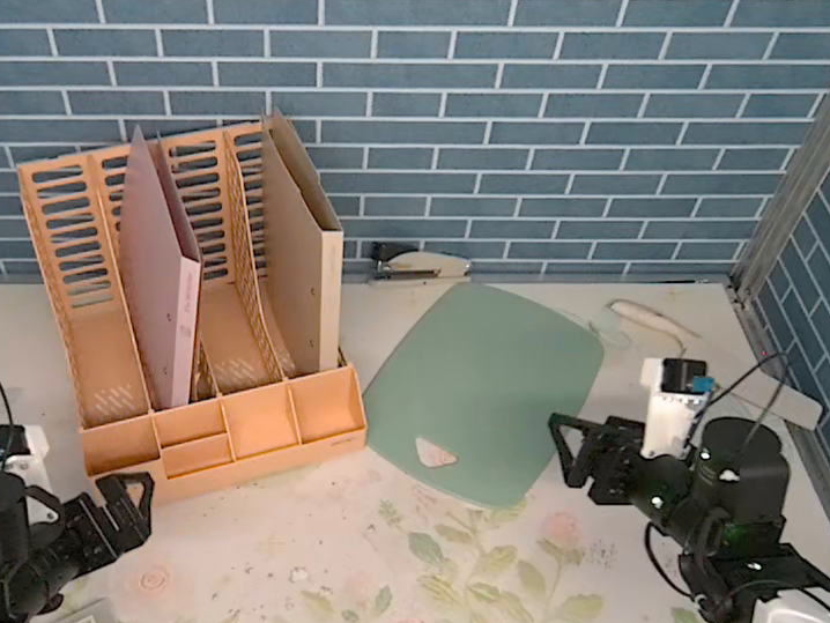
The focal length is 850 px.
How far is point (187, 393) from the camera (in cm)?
96.7
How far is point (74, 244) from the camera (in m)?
1.062
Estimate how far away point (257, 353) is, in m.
1.141
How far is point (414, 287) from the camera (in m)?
1.232
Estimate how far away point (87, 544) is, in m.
0.722
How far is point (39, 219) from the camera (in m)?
1.023
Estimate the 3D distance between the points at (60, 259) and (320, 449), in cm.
41.4
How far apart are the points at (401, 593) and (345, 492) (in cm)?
14.1
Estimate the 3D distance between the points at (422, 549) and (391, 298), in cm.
39.6
